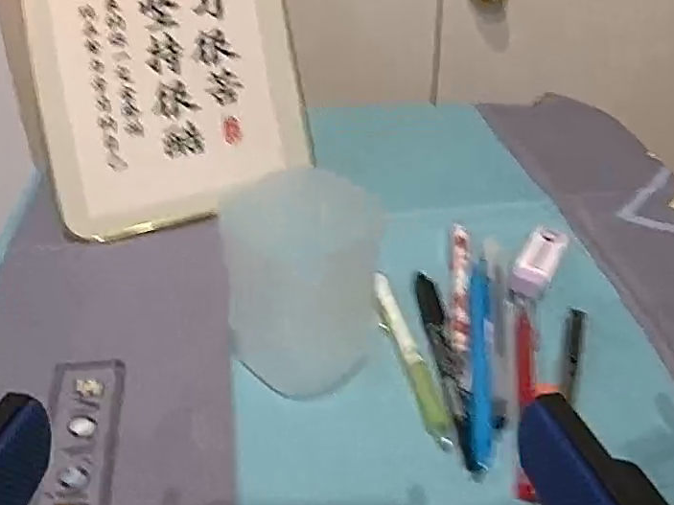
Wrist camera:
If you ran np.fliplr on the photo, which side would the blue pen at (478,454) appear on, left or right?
left

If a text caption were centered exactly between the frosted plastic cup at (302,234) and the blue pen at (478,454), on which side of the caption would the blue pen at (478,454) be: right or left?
right

